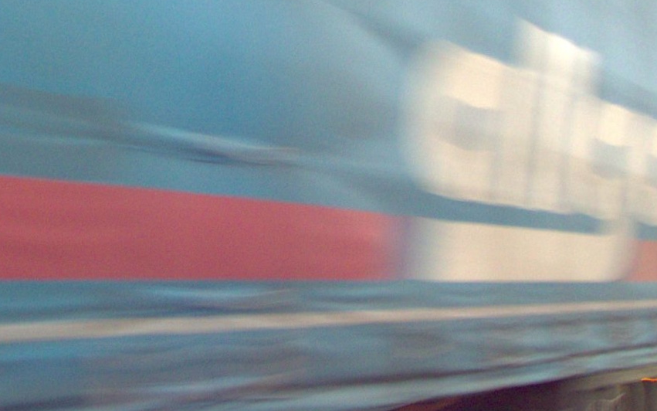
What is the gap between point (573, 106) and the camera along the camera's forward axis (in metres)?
5.03

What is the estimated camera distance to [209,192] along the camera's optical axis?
270 cm

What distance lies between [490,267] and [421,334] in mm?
733

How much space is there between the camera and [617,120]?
18.1 feet

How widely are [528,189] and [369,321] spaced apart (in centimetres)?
160

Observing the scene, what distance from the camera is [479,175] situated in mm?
4123

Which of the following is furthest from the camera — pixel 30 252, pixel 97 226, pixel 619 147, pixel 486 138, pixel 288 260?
pixel 619 147

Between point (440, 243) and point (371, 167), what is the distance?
63 centimetres

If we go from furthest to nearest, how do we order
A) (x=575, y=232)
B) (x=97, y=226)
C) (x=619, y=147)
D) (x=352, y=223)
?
(x=619, y=147), (x=575, y=232), (x=352, y=223), (x=97, y=226)

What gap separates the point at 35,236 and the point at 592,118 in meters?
3.99

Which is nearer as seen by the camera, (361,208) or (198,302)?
(198,302)

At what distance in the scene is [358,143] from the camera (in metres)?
3.29

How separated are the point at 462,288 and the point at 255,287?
4.71ft

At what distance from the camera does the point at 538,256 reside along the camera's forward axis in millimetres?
4598

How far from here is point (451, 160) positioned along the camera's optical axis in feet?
12.8

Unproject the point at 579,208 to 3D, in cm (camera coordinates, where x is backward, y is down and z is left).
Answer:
(-502, 3, -152)

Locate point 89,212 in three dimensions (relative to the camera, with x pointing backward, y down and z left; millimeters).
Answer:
(-2327, 16, 747)

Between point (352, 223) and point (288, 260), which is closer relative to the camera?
point (288, 260)

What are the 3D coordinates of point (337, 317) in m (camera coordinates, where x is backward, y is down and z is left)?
(-3.01, 0.42, -0.03)

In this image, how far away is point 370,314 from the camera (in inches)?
126

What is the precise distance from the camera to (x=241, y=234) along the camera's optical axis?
9.12 feet

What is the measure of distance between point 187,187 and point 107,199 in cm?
32
